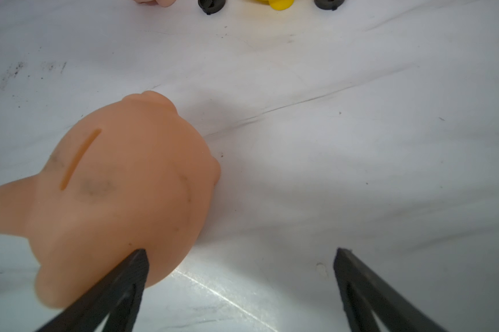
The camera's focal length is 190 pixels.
With respect to the gripper, is the peach piggy bank located at (118, 194) located on the left or on the right? Tell me briefly.
Looks like left.
What vertical jog, in the tool frame, puts the fingertips in line with the peach piggy bank located at (118, 194)? Tell me briefly.
That's 3.5 cm up, gripper frame.
